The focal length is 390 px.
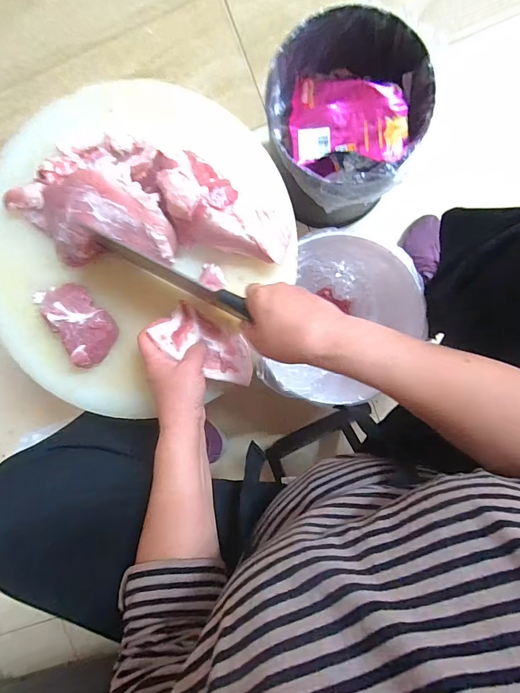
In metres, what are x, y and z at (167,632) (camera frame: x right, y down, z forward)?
(-0.076, 0.236, 0.320)

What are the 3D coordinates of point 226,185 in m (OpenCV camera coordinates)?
(-0.036, -0.175, 0.421)

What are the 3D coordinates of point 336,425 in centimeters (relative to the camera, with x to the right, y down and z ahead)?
(15.4, 15.9, 78.3)

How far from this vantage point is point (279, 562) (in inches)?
10.08

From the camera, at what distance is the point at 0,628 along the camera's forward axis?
91.4 centimetres

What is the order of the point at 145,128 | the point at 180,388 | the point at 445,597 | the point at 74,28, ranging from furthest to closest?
the point at 74,28 > the point at 145,128 > the point at 180,388 > the point at 445,597

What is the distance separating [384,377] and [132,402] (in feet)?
1.114

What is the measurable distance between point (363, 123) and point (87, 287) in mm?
430

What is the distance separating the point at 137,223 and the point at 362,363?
0.293 meters

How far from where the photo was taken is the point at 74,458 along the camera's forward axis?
42.7 centimetres

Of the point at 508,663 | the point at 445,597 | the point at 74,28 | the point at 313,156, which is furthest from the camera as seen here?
the point at 74,28

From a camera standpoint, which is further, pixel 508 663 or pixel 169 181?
pixel 169 181

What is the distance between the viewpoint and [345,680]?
19.2 cm

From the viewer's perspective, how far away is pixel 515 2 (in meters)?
0.740

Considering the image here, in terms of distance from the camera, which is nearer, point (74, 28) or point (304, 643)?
point (304, 643)

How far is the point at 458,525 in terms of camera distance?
8.86 inches

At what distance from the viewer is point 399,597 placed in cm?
20.4

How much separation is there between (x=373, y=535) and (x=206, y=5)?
3.021ft

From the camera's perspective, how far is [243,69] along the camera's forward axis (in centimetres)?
73.6

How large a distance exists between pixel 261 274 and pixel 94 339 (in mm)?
221

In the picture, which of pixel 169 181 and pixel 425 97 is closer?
pixel 169 181

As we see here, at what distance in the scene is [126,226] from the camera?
0.434 metres

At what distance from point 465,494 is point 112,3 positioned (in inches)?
39.09
